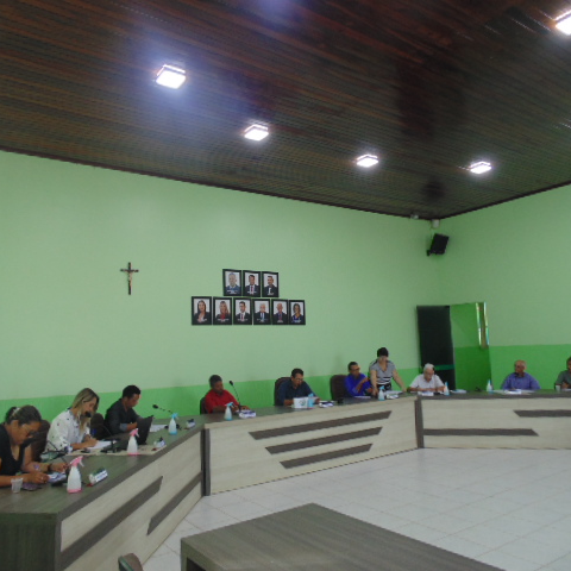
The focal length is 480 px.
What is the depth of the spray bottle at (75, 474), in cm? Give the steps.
Edge pixels: (74, 458), (74, 493)
True size ~ 21.0 cm
Apparent size = 493 - 458 = 35 px
Depth = focal length * true size / apparent size = 480 * 21.0 / 35 = 288.0 cm
